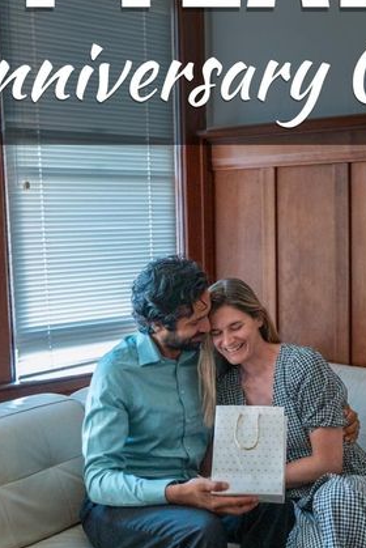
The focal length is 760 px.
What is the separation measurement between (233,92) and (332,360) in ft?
4.02

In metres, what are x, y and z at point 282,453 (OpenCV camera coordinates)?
(0.25, 0.45, 1.91)

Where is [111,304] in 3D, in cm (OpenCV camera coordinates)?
(-28, 12, 304)

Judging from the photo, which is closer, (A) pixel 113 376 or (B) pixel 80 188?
(A) pixel 113 376

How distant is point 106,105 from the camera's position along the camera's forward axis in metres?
2.97

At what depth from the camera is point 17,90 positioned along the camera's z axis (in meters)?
2.72

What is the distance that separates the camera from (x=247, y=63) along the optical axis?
3.20 meters

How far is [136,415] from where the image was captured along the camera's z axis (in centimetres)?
207

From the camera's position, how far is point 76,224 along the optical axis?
2.91 meters

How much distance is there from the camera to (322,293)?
2.97 metres

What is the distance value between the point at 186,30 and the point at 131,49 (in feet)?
0.95

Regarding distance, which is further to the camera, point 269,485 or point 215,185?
point 215,185

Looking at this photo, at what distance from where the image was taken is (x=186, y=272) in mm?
2021

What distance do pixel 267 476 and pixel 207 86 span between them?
191cm

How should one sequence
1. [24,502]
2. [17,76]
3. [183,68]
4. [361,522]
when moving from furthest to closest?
[183,68], [17,76], [24,502], [361,522]

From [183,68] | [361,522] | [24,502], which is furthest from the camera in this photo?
[183,68]

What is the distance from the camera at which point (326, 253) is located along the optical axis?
294 centimetres

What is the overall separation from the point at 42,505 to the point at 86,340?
903 mm

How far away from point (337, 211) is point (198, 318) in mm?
1070

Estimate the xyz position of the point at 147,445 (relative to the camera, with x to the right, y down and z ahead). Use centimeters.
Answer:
(-10, 47, 209)

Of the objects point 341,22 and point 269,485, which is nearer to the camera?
point 269,485

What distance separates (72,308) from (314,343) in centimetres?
96

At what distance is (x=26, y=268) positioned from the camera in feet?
9.06
